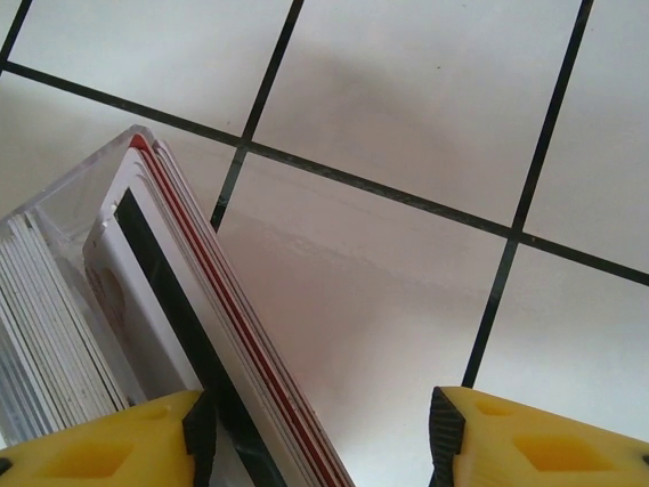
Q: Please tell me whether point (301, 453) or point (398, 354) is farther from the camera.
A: point (398, 354)
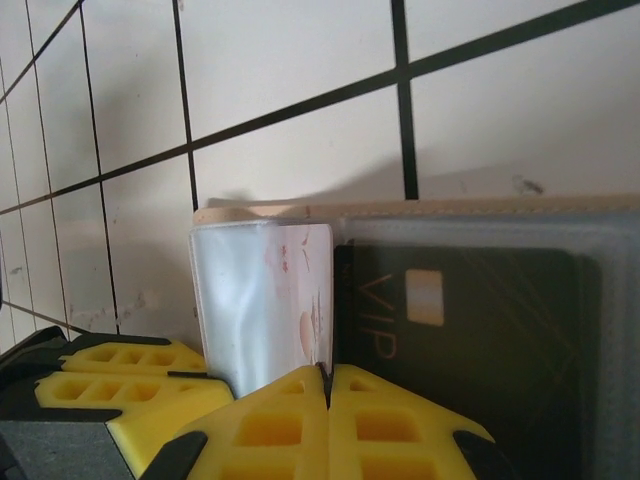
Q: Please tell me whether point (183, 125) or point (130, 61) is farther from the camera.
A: point (130, 61)
